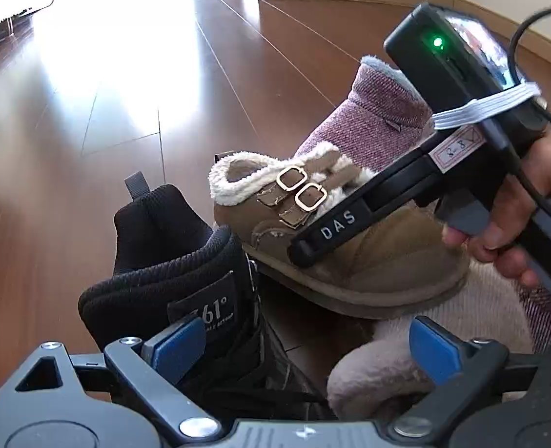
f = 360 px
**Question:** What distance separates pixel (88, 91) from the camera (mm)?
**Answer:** 711 millimeters

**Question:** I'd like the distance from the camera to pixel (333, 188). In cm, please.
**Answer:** 25.6 centimeters

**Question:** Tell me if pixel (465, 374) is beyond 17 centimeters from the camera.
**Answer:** no

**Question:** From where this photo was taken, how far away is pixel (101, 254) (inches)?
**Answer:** 14.6 inches

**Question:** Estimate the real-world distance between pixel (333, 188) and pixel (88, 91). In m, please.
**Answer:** 0.708 meters

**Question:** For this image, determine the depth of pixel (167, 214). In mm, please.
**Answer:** 220 millimeters

